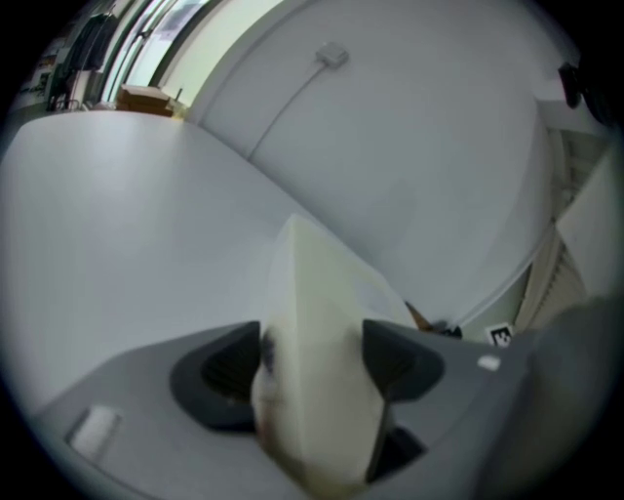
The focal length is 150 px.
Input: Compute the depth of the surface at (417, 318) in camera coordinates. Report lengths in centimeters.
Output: 83.6
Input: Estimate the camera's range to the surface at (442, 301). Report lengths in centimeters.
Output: 79.1
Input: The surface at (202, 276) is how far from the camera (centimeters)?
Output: 12.4
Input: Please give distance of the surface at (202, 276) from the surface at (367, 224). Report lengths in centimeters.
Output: 57.0
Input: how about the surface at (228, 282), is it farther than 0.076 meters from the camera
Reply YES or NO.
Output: YES
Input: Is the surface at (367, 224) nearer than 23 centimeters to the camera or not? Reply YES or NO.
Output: NO
